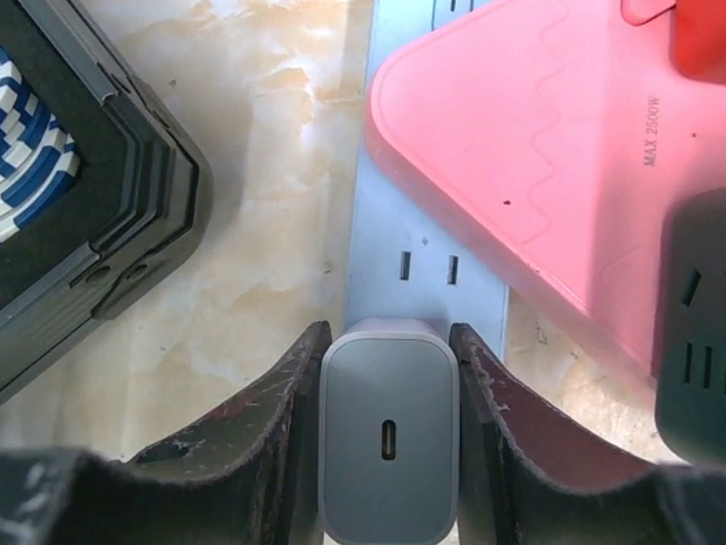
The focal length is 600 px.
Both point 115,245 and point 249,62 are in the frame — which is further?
point 249,62

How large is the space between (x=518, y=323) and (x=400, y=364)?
0.072 meters

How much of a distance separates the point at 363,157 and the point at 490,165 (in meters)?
0.039

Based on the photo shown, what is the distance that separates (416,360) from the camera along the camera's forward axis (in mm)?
117

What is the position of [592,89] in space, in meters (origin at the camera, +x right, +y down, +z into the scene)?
(0.050, -0.040, 0.124)

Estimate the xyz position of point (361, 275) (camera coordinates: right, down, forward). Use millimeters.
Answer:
(0, 1, 148)

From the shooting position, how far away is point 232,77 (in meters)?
0.185

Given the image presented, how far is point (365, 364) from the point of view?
0.388 ft

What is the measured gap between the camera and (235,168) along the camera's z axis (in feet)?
0.605

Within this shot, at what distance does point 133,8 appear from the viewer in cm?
18.7

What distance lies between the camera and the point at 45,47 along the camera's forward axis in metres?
0.133

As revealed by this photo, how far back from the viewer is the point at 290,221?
18.3 cm

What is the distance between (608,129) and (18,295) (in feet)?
0.429

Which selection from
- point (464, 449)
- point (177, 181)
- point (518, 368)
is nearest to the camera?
point (464, 449)

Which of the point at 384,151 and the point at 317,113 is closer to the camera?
the point at 384,151

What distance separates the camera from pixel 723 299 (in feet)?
0.337

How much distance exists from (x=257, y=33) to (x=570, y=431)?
15.3cm

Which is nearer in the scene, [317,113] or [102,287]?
[102,287]

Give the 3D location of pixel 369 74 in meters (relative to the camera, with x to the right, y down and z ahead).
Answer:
(0.002, -0.052, 0.155)

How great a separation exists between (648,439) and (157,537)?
165 mm

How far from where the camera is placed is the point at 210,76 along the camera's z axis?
18.5cm

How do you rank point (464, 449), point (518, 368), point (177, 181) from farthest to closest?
point (518, 368) > point (177, 181) > point (464, 449)

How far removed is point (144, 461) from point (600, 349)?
0.336ft
